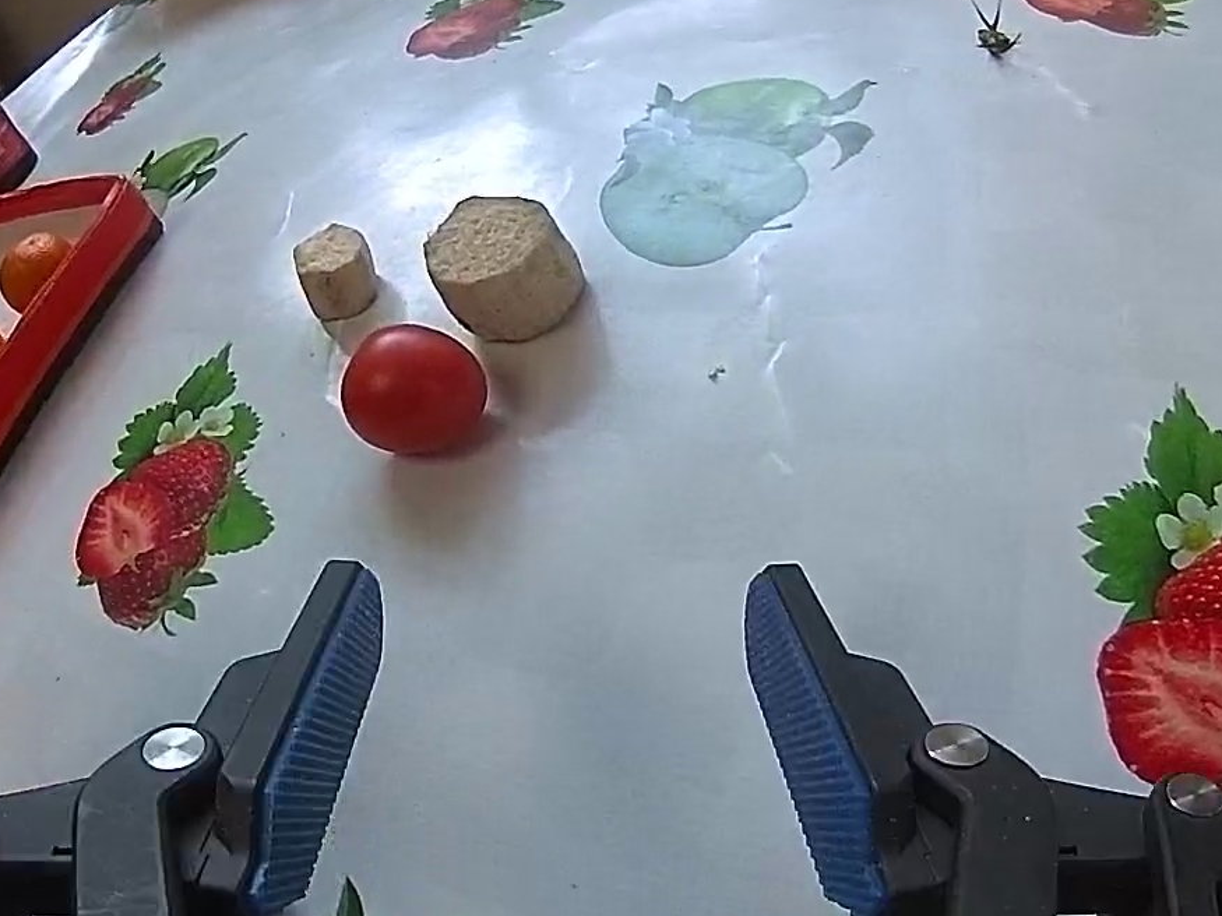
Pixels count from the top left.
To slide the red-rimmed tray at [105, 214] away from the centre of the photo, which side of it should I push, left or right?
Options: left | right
right
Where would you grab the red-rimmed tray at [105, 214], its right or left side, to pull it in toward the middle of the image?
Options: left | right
right
